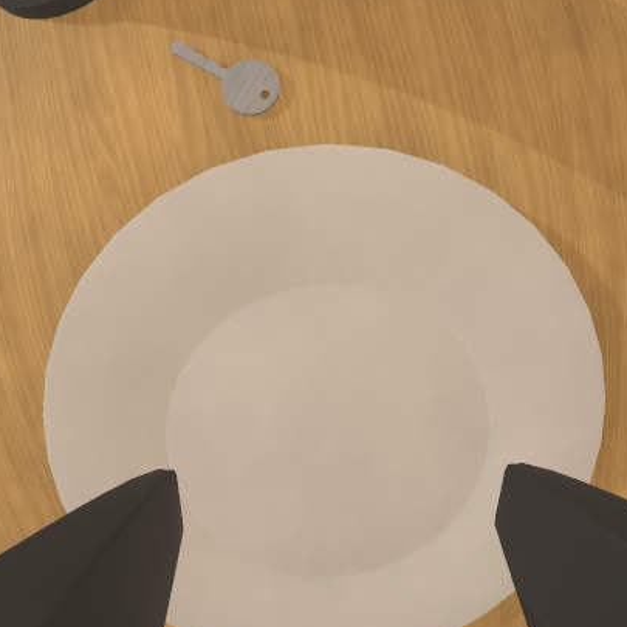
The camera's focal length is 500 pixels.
tool tip to the key, in tool frame
[inches] Digits only. Positive means left and down and forward.

1.4, -4.6, 4.7

move needed by the fingertips to reach point 358,584, gripper frame
[inches] Digits only. Positive means left and down and forward.

-0.9, 5.0, 4.2

How long is a straight line from the fingertips to the plate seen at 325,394 (inches)? Digits only.

4.5

how far to strafe and how far to raise or lower to aim at point 28,510
[inches] Digits only. Count left and down as positive.

6.4, 3.8

How much more forward travel do the fingers need to be level with point 28,510 (inches)? Digits only.

4.5

